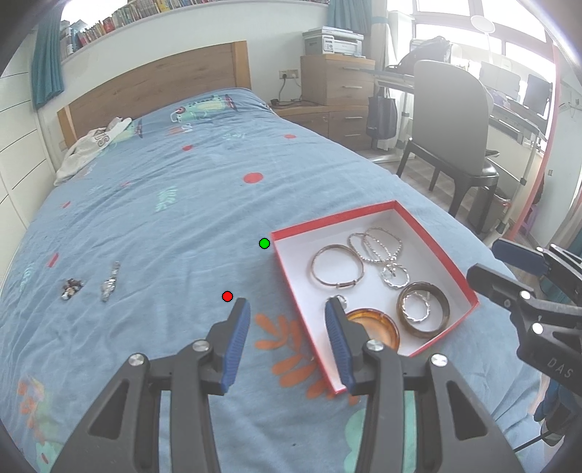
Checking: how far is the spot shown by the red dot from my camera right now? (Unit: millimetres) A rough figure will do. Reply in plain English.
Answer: The depth is 263 millimetres.
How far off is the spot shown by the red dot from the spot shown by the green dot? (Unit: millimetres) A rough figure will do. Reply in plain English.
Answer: Roughly 100 millimetres.
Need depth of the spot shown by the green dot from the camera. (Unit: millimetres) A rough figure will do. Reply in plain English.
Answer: It's 327 millimetres away.
